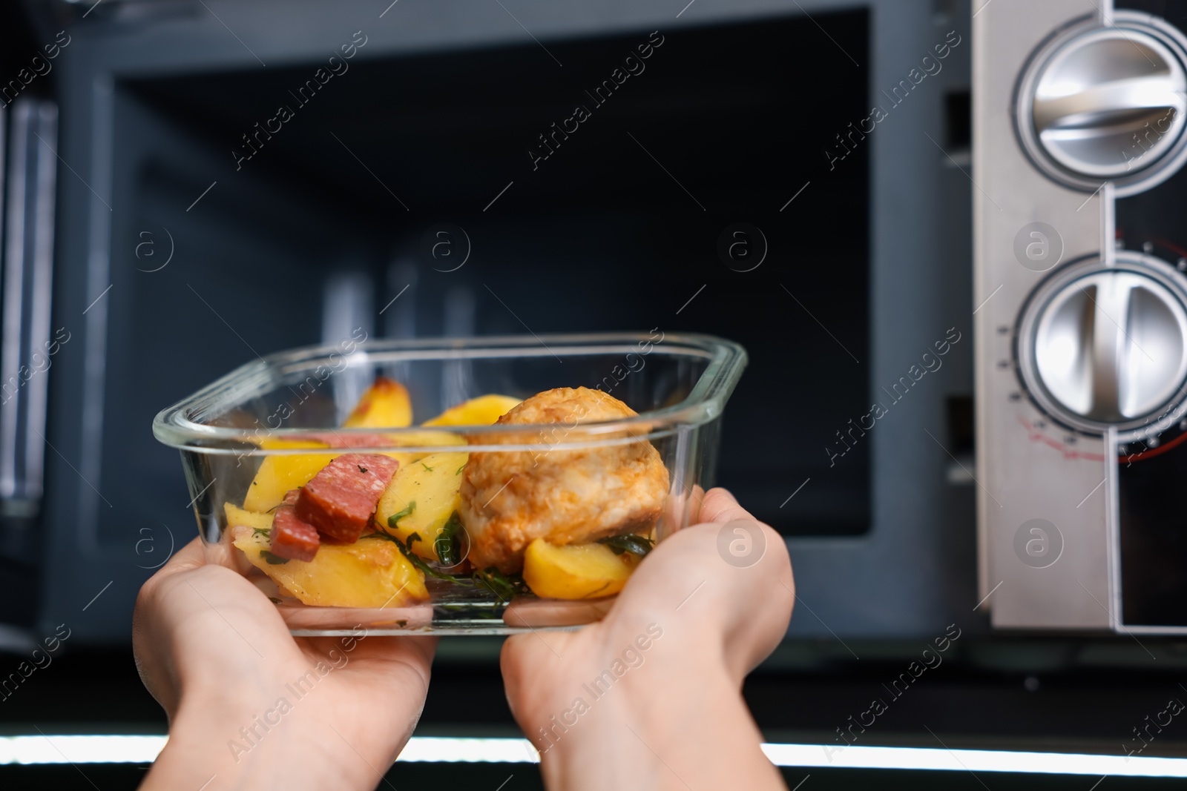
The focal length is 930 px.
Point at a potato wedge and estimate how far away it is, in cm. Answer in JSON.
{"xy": [341, 573], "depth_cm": 27.2}
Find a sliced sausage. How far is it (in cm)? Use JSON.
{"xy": [346, 494], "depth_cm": 26.6}
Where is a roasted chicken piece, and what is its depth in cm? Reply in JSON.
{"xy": [559, 480], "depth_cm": 25.9}
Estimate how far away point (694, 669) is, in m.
0.28
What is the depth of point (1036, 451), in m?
0.35
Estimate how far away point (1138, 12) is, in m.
0.35
